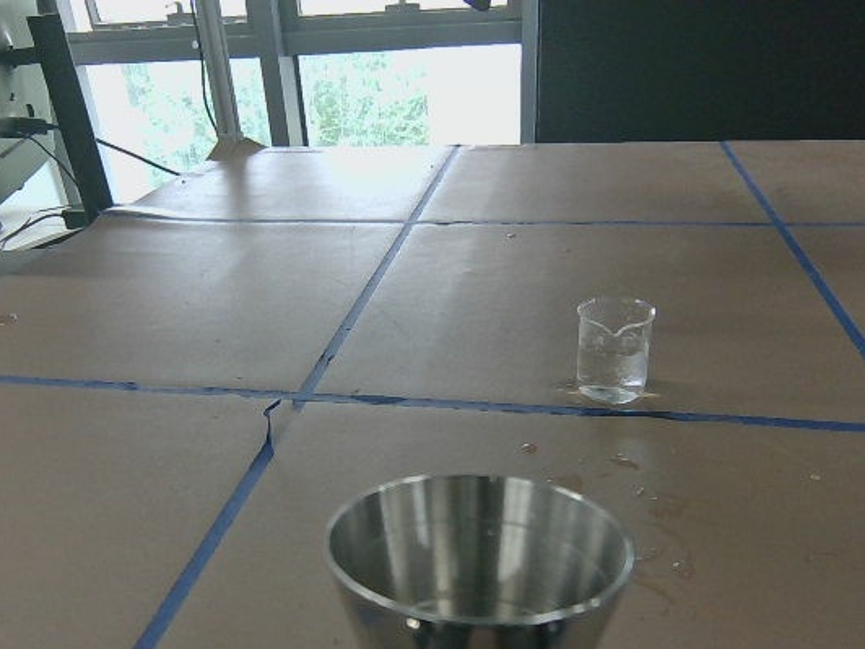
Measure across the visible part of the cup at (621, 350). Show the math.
Actual span ≈ 4.5 cm
Opposite edges: (577, 347), (647, 353)
Apparent span = √((647 - 577)² + (353 - 347)²) = 70 px
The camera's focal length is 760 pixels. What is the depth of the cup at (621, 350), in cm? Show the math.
Distance = focal length × actual span / apparent span = 760 × 4.5 / 70 = 48.9 cm
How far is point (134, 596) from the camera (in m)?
0.378
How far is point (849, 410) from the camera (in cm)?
48.7
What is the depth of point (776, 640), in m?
0.333
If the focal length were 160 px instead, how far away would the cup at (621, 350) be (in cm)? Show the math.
Distance = focal length × actual span / apparent span = 160 × 4.5 / 70 = 10.3 cm
